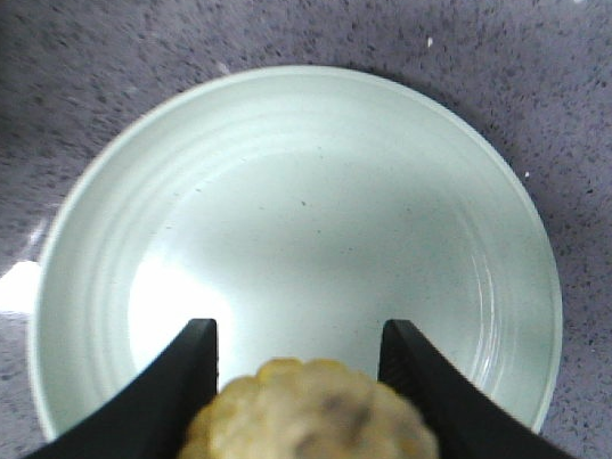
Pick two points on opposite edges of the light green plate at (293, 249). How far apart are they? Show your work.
Real size ≈ 19.0 cm
Opposite edges: (44, 253), (548, 245)
Size in pixels = √((548 − 44)² + (253 − 245)²) = 504 px
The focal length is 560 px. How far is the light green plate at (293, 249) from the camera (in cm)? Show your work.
Depth = focal length × real size / size in pixels = 560 × 19.0 / 504 = 21.1 cm
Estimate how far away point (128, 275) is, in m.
0.228
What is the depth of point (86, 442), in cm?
7.2
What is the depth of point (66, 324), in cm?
21.8
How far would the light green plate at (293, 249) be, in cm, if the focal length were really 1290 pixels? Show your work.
Depth = focal length × real size / size in pixels = 1290 × 19.0 / 504 = 48.6 cm
